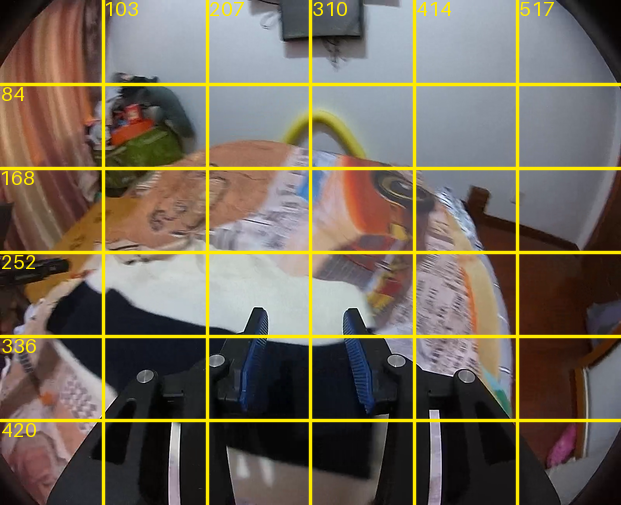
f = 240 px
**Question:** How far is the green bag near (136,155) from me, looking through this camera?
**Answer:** About 109.4 centimeters.

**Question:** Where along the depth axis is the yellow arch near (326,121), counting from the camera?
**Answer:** About 112.7 centimeters.

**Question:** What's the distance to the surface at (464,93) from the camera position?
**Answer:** About 78.1 centimeters.

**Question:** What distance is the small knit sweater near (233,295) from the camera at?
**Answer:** About 26.0 centimeters.

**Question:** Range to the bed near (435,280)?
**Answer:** About 27.3 centimeters.

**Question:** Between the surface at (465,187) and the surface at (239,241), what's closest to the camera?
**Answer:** The surface at (239,241).

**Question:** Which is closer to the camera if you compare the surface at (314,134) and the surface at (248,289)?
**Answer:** The surface at (248,289).

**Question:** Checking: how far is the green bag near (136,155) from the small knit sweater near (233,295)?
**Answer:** About 141.5 centimeters.

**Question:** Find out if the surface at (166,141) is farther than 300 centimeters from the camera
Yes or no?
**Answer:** No.

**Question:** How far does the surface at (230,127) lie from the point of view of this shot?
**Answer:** About 130.1 centimeters.

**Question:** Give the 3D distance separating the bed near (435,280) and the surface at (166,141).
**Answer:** About 169.3 centimeters.

